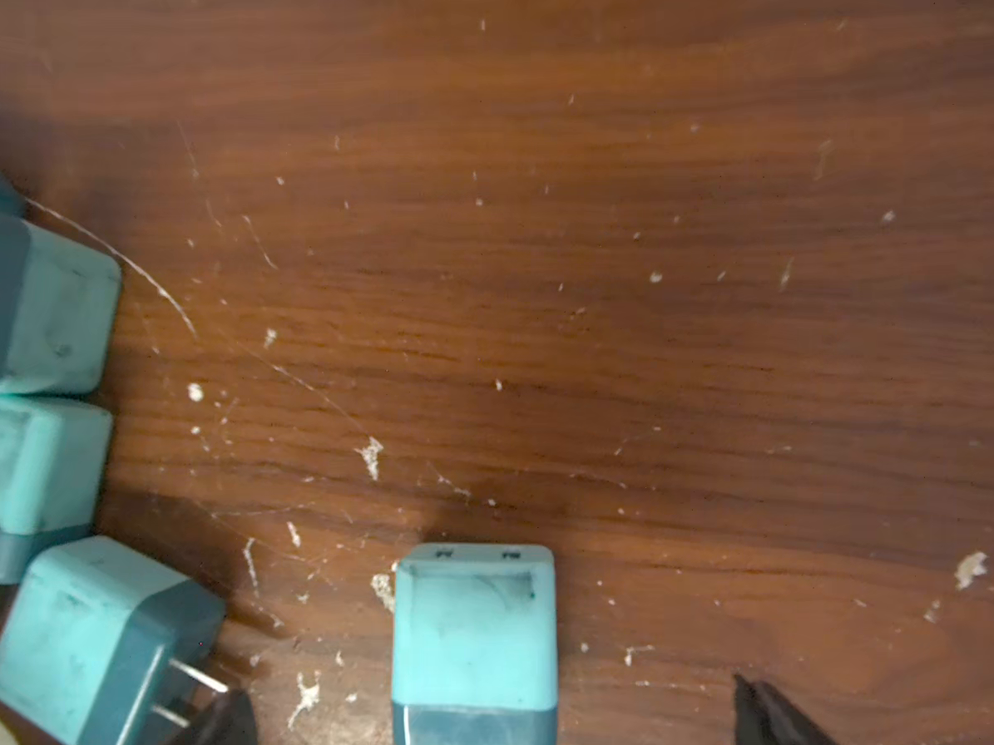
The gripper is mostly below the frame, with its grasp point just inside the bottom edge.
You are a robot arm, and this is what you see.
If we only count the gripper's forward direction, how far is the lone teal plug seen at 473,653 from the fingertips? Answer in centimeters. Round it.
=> 3
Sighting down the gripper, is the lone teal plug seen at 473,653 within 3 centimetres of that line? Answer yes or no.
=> Yes
